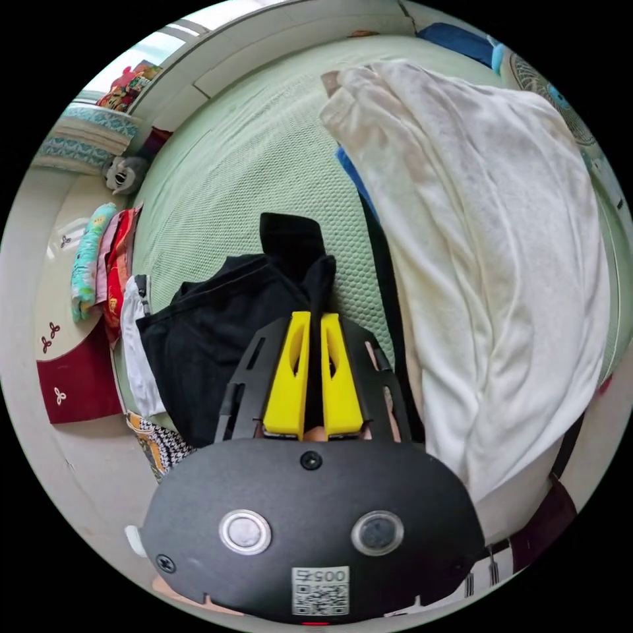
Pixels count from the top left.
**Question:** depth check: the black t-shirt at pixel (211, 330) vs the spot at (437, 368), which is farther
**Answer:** The black t-shirt at pixel (211, 330)

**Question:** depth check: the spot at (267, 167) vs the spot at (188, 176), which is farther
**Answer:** The spot at (188, 176)

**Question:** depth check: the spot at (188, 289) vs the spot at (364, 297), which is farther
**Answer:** The spot at (188, 289)

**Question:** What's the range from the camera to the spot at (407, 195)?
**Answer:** 6.9 centimeters

